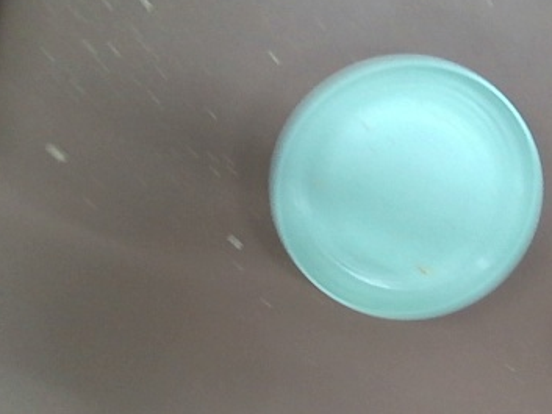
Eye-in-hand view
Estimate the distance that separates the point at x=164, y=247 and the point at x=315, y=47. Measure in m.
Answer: It's about 0.198 m.
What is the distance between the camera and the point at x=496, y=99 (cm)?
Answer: Approximately 42.7 cm.
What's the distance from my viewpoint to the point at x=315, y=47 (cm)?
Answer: It's roughly 44.8 cm from the lens.
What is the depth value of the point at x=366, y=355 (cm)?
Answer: Close to 51.2 cm.
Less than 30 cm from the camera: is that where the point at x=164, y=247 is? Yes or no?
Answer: no
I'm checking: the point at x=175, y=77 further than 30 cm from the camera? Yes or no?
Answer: yes
